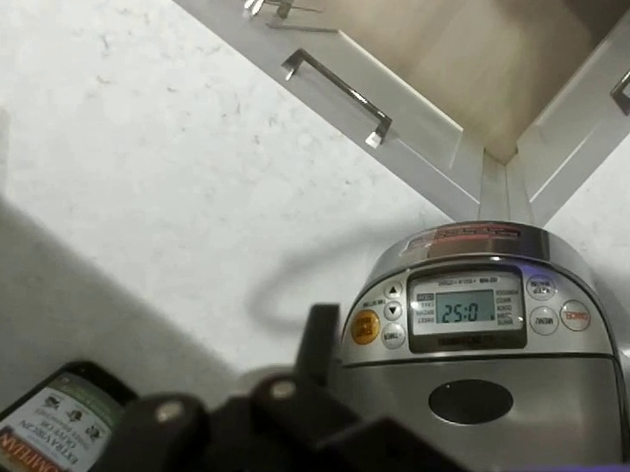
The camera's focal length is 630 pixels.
Sorting detections by x descending, would the display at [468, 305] come after or before an object sitting exactly at the image centre? -> before
Would a gripper starting at the left edge of the image have less or more risk of hitting the display than one at the right edge? -> less
Which side of the dark oval inset would you tap to send it toward the middle of the picture, left or right? -> right
